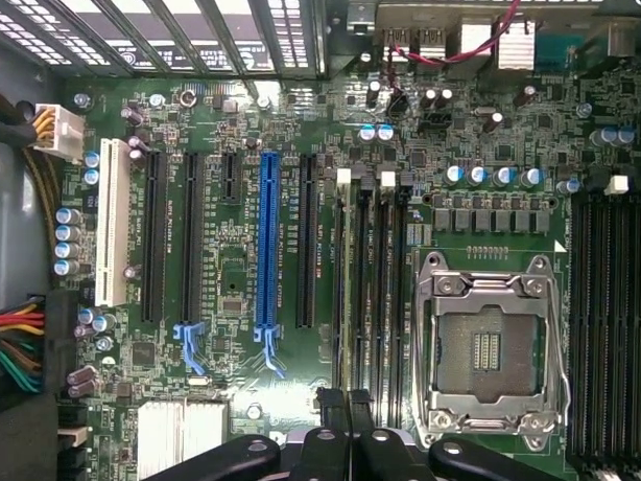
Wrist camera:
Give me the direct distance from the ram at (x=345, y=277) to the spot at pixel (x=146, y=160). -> About 4.8 inches.
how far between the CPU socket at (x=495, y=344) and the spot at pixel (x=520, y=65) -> That's roughly 5.4 inches.
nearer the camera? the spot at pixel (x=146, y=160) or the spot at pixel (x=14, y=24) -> Looks like the spot at pixel (x=14, y=24).
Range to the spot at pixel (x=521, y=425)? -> I'd say 8.2 inches.
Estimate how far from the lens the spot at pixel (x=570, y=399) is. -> Approximately 8.2 inches.
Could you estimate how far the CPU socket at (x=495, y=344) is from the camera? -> It's about 8.3 inches away.
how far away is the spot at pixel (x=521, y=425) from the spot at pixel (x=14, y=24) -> It comes to 11.9 inches.
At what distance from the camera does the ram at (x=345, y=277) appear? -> Maybe 8.4 inches.
